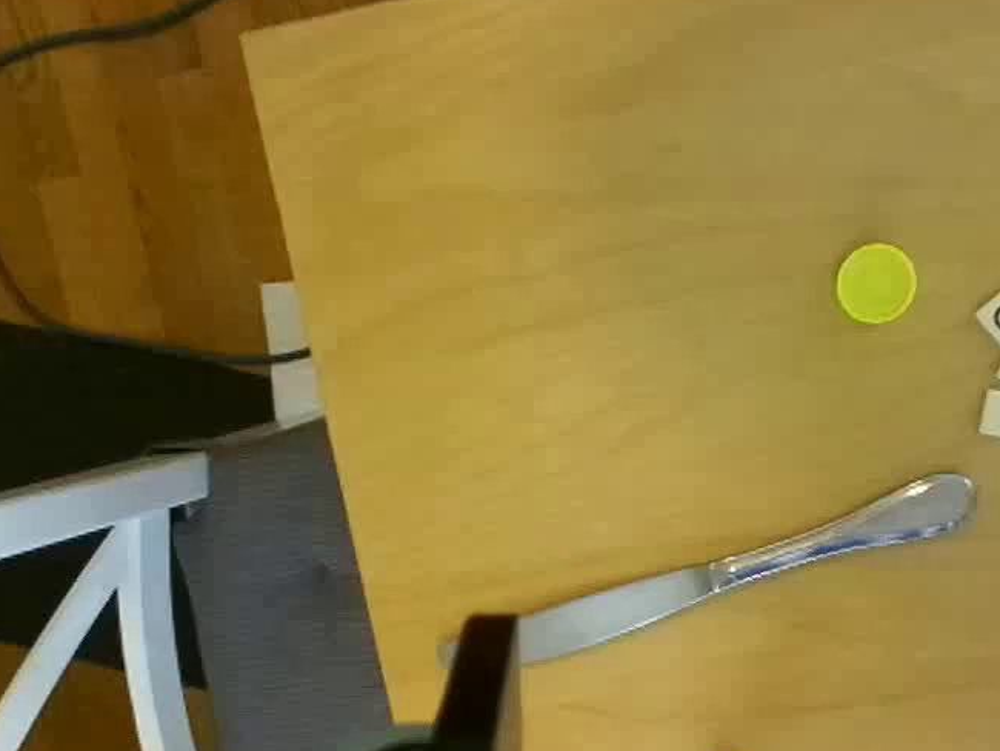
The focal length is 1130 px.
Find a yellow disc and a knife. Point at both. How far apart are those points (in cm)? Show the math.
Yellow disc: at (877, 273), depth ~ 46.2 cm
Knife: at (925, 511), depth ~ 48.0 cm
Difference across the image ~ 10.1 cm
Depth difference = 48.0 - 46.2 = 1.8 cm
Total distance = sqrt(difference across the image**2 + depth difference**2) = sqrt(10.1**2 + 1.8**2) = 10.3 cm
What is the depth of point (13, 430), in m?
1.441
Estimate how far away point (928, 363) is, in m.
0.472
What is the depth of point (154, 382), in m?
1.412
